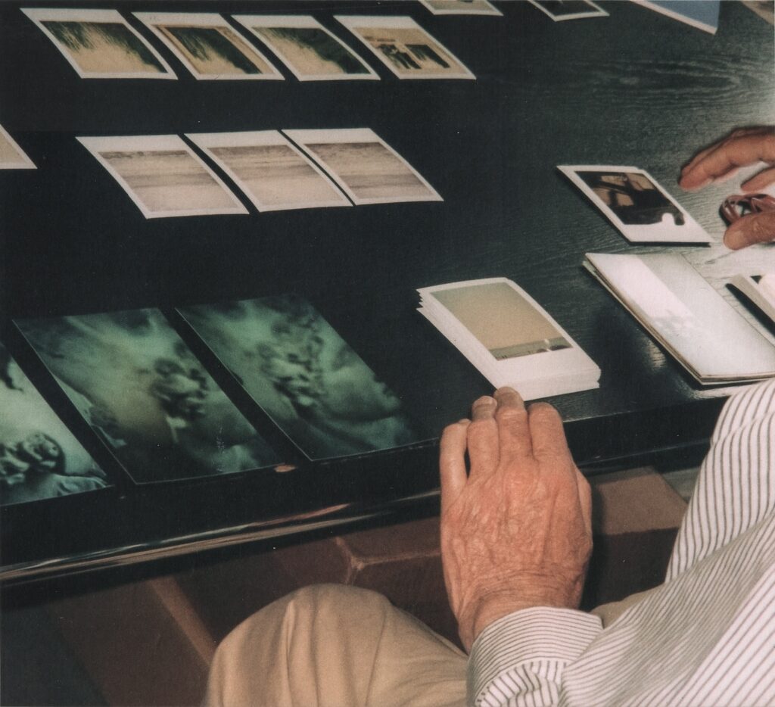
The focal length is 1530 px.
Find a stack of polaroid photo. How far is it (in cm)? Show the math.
Pixel: (509, 336)
Opposite edges: (421, 288), (594, 387)
Size in the image = √((594 − 421)² + (387 − 288)²) = 199 px
Physical size ≈ 13.0 cm
Distance = focal length × physical size ÷ size in the image = 1530 × 13.0 ÷ 199 = 99.9 cm
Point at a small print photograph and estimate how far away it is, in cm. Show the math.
Pixel: (146, 395)
Opposite edges: (18, 321), (248, 470)
Size in the image = √((248 − 18)² + (470 − 321)²) = 274 px
Physical size ≈ 15.8 cm
Distance = focal length × physical size ÷ size in the image = 1530 × 15.8 ÷ 274 = 88.2 cm
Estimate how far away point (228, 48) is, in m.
1.216
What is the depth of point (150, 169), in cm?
104.8
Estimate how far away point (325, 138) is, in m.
1.140
